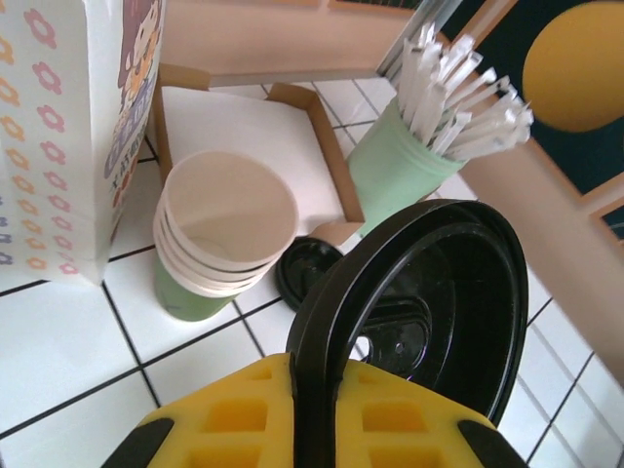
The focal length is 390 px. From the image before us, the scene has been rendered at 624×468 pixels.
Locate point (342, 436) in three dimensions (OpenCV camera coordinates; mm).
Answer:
(5, 32, 61)

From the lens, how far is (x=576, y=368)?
0.57 m

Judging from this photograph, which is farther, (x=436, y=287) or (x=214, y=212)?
(x=214, y=212)

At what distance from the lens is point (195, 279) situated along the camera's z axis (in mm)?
252

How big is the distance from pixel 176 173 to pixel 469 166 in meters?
0.64

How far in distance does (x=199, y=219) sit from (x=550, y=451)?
49.8 cm

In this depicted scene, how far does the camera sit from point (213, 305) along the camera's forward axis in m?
0.30

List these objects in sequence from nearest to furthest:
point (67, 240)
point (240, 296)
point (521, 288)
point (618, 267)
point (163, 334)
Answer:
point (521, 288), point (67, 240), point (163, 334), point (240, 296), point (618, 267)

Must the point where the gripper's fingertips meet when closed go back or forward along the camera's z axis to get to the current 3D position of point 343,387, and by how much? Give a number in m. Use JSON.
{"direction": "back", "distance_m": 0.019}

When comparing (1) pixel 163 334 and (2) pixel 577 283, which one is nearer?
(1) pixel 163 334

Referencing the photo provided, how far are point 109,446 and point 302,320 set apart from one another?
278 mm

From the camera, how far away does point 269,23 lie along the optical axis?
0.53m

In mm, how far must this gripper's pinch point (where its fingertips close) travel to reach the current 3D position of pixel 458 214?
54

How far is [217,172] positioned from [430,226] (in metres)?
0.21

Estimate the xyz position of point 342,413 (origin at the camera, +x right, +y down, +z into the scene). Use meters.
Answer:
(0.006, 0.031, 0.067)

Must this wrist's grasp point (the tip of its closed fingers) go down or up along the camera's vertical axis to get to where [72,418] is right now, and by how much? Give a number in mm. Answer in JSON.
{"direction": "down", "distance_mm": 100}

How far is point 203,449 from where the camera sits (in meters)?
0.06

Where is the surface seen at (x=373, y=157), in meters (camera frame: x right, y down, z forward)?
(0.071, -0.088, 0.431)

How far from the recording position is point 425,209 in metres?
0.09

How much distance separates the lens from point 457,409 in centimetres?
6.7

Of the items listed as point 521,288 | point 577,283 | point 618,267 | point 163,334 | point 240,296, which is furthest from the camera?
point 577,283

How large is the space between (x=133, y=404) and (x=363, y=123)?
1.686ft

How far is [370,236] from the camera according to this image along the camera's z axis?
0.281ft

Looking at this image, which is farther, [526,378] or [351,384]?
[526,378]

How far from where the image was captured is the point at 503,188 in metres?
0.70

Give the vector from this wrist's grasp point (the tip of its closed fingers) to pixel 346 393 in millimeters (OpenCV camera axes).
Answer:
(6, -4, -21)

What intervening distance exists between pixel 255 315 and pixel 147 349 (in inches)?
4.11
